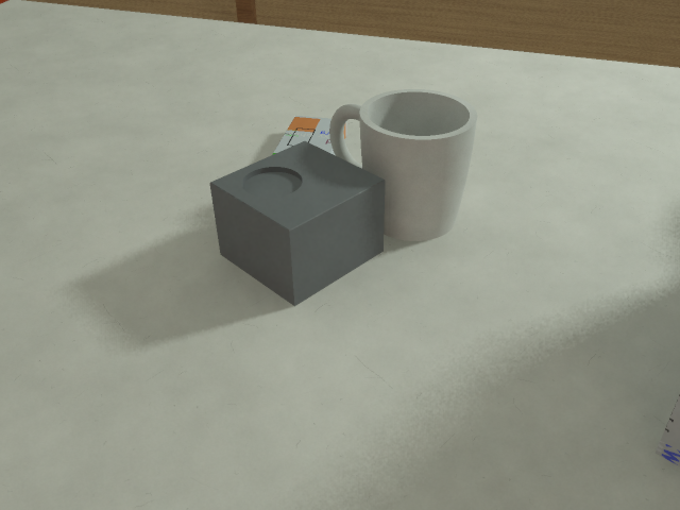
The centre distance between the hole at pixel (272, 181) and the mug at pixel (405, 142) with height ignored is 98 mm.
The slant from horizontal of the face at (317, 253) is 90°.
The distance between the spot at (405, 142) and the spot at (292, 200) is 74 mm.
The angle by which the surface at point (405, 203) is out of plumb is 6°.
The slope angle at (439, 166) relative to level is 87°.
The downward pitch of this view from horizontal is 37°.
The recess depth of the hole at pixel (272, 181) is 4 mm.
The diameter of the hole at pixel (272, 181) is 36 mm.
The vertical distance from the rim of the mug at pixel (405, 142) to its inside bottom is 71 mm.
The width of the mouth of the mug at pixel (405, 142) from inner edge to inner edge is 64 mm.
